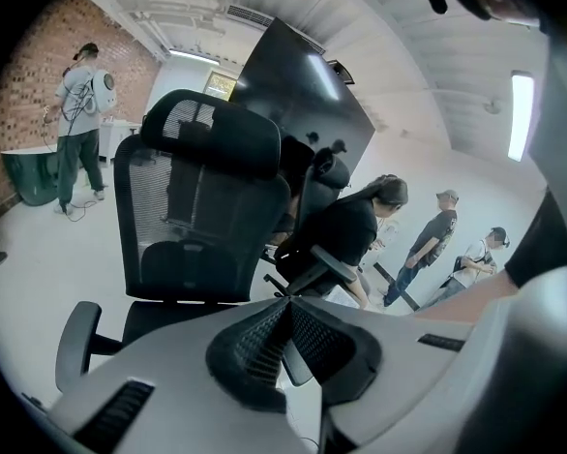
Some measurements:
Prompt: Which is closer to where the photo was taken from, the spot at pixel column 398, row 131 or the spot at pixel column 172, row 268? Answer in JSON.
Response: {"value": "spot at pixel column 172, row 268"}

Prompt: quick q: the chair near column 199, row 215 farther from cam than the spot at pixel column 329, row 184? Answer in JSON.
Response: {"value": false}

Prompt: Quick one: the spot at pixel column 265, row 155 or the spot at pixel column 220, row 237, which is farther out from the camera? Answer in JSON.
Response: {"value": "spot at pixel column 220, row 237"}

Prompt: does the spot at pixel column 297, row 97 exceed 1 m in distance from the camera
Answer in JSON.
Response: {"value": false}

